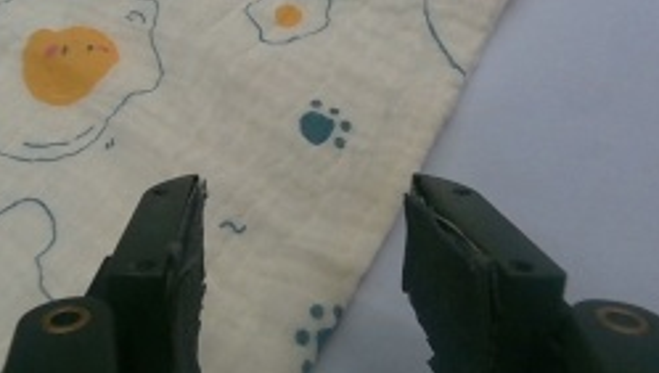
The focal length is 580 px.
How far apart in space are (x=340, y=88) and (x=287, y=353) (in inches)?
3.17

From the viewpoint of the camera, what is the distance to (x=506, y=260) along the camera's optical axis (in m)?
0.076

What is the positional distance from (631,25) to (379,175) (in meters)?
0.096

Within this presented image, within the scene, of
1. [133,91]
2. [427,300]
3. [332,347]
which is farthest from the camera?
[133,91]

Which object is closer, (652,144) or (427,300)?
(427,300)

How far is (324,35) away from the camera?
18.6 centimetres

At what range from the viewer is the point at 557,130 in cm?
16.5

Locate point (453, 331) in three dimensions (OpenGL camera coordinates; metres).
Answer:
(0.017, -0.021, -0.084)

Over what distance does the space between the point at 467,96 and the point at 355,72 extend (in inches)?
1.30

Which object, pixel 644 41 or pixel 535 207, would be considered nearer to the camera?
pixel 535 207

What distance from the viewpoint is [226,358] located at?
0.130 metres

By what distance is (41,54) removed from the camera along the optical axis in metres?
0.183

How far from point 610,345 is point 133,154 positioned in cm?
13.1

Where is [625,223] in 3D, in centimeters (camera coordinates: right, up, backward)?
(7.1, -0.9, -14.9)

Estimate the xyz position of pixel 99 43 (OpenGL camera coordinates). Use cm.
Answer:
(-7.7, 4.8, -18.5)

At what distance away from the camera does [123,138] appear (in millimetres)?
164

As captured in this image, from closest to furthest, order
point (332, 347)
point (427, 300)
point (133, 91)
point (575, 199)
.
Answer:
point (427, 300) < point (332, 347) < point (575, 199) < point (133, 91)

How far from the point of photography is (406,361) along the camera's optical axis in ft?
0.429

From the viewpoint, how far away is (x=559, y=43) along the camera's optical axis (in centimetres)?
18.3

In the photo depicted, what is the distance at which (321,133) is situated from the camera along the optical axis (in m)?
0.164

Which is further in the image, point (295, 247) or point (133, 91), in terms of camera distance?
point (133, 91)

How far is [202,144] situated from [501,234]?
10.2 centimetres
